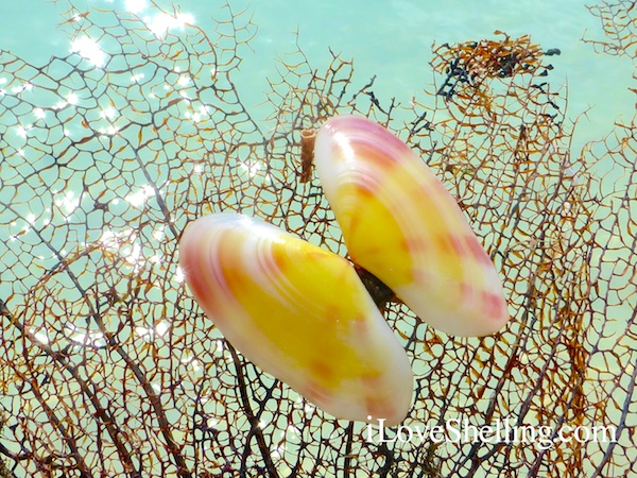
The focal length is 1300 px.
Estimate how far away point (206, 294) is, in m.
0.24
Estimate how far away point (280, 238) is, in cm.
23.4
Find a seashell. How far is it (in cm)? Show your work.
Position in the image: (298, 314)
Opposite edges: (190, 225), (407, 408)
Size in pixels = √((407 − 190)² + (408 − 225)²) = 284 px
Real size ≈ 5.1 cm
Depth = focal length × real size / size in pixels = 1300 × 5.1 / 284 = 23.3 cm
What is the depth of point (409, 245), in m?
0.23
